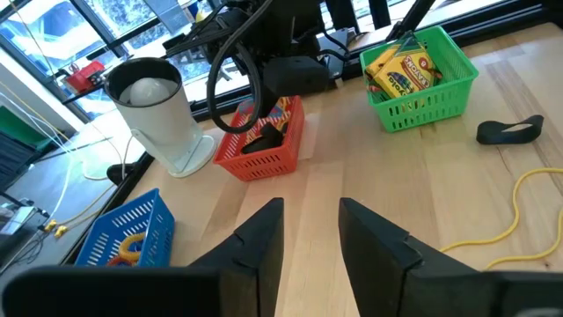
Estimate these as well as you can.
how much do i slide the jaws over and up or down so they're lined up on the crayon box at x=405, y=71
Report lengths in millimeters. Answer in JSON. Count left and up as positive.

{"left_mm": -146, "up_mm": 39}

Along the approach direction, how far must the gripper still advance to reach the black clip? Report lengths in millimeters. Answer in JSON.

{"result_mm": 174}

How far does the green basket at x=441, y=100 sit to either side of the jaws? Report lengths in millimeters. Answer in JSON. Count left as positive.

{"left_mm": -168}

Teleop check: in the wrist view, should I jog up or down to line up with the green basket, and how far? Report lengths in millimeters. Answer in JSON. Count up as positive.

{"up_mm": 10}

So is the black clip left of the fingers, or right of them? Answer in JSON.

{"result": "right"}

